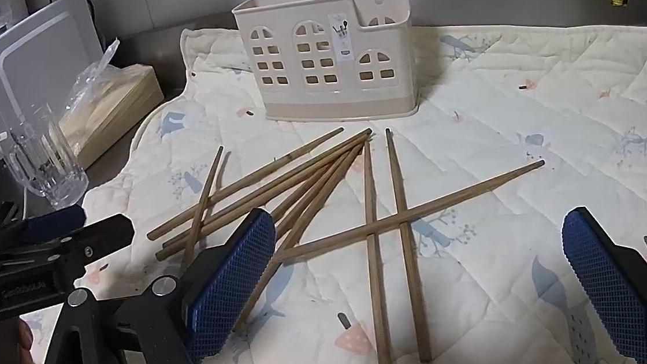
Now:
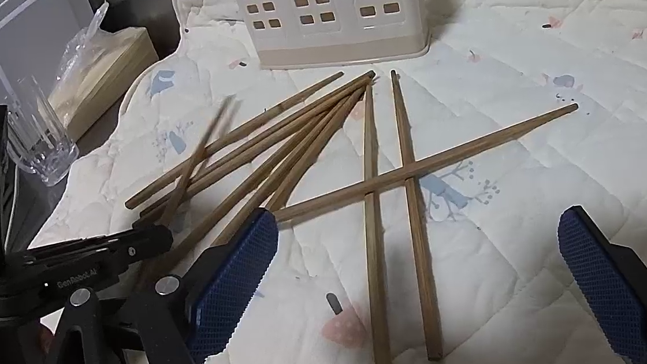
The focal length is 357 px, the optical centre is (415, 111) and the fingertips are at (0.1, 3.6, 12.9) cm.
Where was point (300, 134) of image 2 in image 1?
[308, 183]
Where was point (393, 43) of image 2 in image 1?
[387, 103]
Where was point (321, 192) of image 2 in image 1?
[330, 233]
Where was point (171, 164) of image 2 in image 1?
[190, 203]
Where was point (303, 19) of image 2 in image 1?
[309, 79]
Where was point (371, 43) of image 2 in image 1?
[368, 102]
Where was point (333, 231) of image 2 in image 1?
[341, 264]
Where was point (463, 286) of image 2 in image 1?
[447, 307]
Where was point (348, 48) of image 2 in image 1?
[348, 106]
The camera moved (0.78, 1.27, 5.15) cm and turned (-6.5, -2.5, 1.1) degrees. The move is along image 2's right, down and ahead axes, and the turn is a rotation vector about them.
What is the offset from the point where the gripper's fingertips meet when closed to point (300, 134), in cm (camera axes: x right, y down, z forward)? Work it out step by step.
Same point in image 1: (308, 183)
Lens distortion: small
Without the rotation = (308, 183) rotated by (6.5, 2.5, -1.1) degrees = (327, 143)
Parallax in x = 327 - 300 = 27 px
Pixels from centre = 327 - 415 = -88 px
Depth = (focal length * move right - pixels from centre * move ahead) / parallax = (357 * 0.78 - (-88) * 5.15) / 27 = (278.46 - (-453.2)) / 27 = 731.66 / 27 = 27.1 cm
Right of the camera ≈ -9.1 cm
Down from the camera ≈ 1.8 cm
Offset = (right, down, depth) - fingertips = (-9.1, 1.8, 27.1) - (0.1, 3.6, 12.9) = (-9.2, -1.8, 14.2) cm
Would closing now pinch that exact spot? no
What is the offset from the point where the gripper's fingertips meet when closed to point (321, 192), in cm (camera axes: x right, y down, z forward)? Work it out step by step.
Same point in image 1: (330, 233)
Lens distortion: too large to triangulate
Depth ≈ 22.3 cm
Right of the camera ≈ -6.1 cm
Down from the camera ≈ 5.3 cm
Offset = (right, down, depth) - fingertips = (-6.1, 5.3, 22.3) - (0.1, 3.6, 12.9) = (-6.2, 1.7, 9.4) cm
Would closing now pinch that exact spot? no
